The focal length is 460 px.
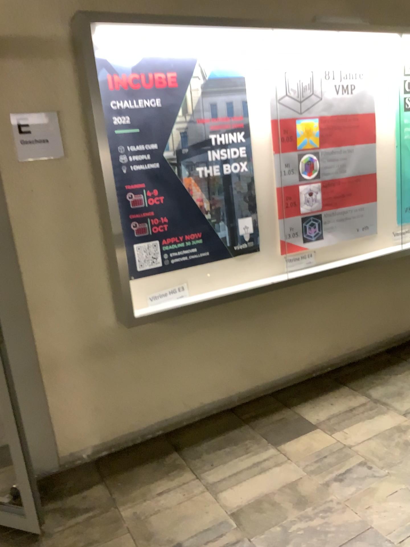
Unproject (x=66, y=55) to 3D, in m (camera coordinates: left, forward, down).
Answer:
(0.65, 2.17, -1.00)

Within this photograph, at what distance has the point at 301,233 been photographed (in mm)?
2918

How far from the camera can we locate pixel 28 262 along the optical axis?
2223 millimetres

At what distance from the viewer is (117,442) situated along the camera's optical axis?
2.59 metres

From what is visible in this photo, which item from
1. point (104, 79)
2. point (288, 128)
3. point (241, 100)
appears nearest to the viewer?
point (104, 79)

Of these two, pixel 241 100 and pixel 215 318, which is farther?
pixel 215 318

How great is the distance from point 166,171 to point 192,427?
149cm

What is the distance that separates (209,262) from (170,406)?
884 millimetres

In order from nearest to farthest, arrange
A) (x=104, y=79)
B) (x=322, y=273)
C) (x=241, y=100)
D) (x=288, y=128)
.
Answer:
(x=104, y=79)
(x=241, y=100)
(x=288, y=128)
(x=322, y=273)

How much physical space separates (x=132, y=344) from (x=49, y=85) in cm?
138

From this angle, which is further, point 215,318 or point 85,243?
point 215,318

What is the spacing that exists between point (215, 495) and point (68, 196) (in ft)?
5.24

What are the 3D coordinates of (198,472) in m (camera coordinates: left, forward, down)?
(0.03, 2.31, 1.03)

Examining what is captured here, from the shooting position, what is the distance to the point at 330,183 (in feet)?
9.74

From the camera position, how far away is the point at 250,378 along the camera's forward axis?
2.96m

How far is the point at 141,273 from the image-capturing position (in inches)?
97.4

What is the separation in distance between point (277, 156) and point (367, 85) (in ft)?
2.76

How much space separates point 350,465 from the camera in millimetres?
2246

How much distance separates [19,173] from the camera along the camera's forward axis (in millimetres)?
2143

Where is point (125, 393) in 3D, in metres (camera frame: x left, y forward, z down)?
(0.44, 2.57, 0.71)

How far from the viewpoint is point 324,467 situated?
2248 millimetres

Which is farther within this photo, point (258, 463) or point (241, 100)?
point (241, 100)

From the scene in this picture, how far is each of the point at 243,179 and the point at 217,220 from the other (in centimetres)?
28
